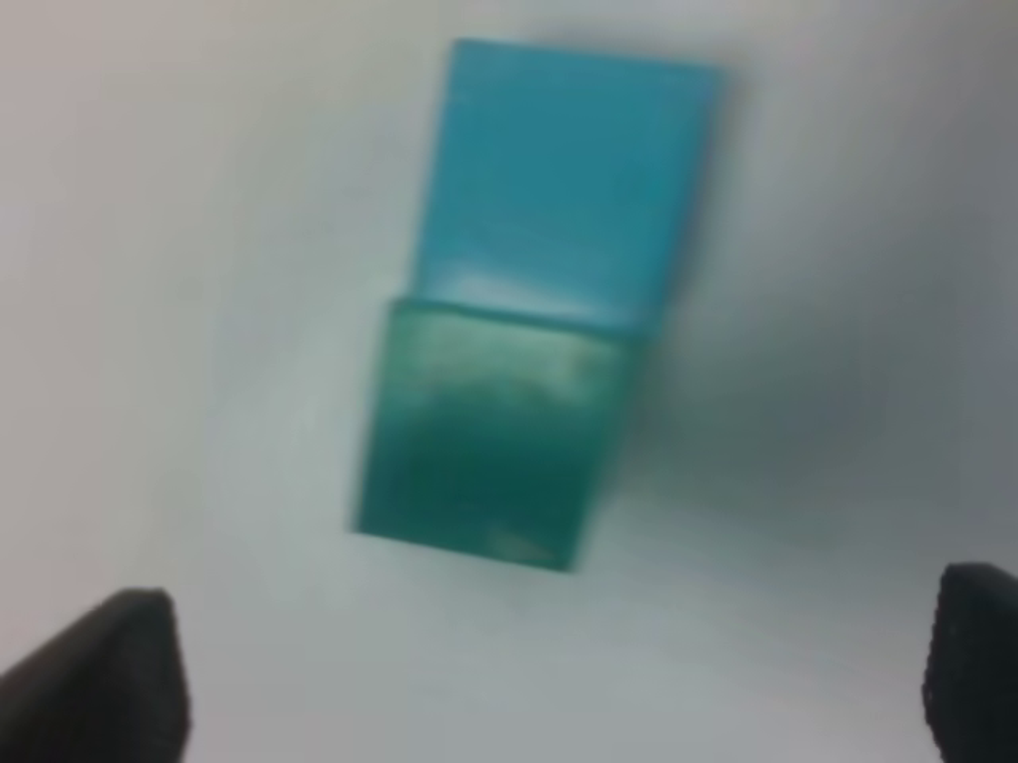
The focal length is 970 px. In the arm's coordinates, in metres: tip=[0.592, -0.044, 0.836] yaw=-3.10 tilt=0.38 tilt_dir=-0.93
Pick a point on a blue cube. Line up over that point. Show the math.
Blue cube: pixel (567, 169)
Where the gripper would land: (570, 547)
Error right in the image ≈ -0.002 m
Error up in the image ≈ 0.060 m
Image right, in the arm's axes = (cos(yaw), sin(yaw)) = (cos(-3.10), sin(-3.10)) = (-0.999, -0.042)
Image up, in the arm's axes = (-sin(yaw), cos(yaw)) = (0.042, -0.999)
Move = error right * image right + error up * image up = -0.002 * (-0.999, -0.042) + 0.060 * (0.042, -0.999) = (0.005, -0.060) m
Goal = tip + move = (0.592, -0.044) + (0.005, -0.060) = (0.597, -0.104) m
Length of the move = sqrt(0.005^2 + (-0.060)^2) = 0.060 m
Lined up before the move (within 0.02 m)? 0.060 >= 0.02, so no
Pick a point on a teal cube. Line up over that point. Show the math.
Teal cube: pixel (485, 437)
Where the gripper would land: (570, 547)
Error right in the image ≈ -0.014 m
Error up in the image ≈ 0.018 m
Image right, in the arm's axes = (cos(yaw), sin(yaw)) = (cos(-3.10), sin(-3.10)) = (-0.999, -0.042)
Image up, in the arm's axes = (-sin(yaw), cos(yaw)) = (0.042, -0.999)
Move = error right * image right + error up * image up = -0.014 * (-0.999, -0.042) + 0.018 * (0.042, -0.999) = (0.015, -0.017) m
Goal = tip + move = (0.592, -0.044) + (0.015, -0.017) = (0.607, -0.061) m
Length of the move = sqrt(0.015^2 + (-0.017)^2) = 0.023 m
Lined up before the move (within 0.02 m)? 0.023 >= 0.02, so no
